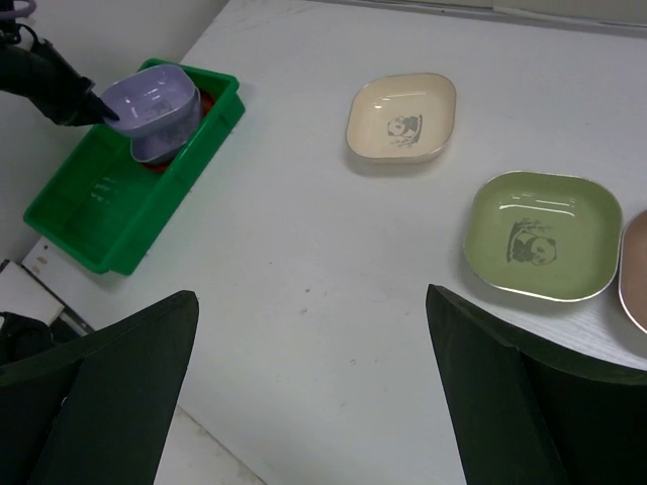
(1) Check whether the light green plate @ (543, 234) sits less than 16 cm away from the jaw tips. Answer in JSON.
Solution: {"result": false}
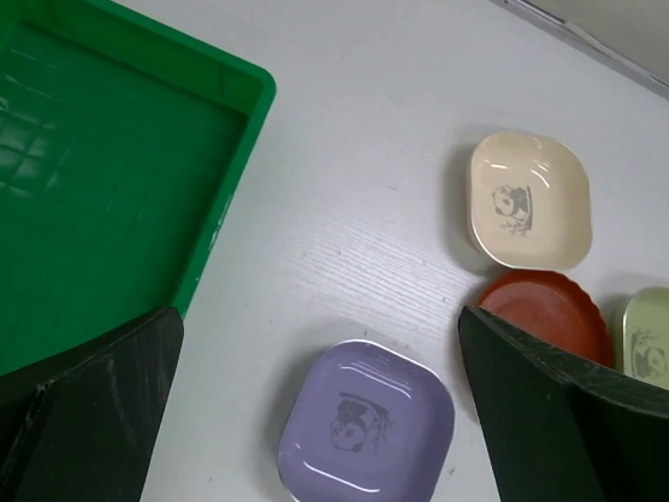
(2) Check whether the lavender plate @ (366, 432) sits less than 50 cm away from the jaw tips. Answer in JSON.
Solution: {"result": true}
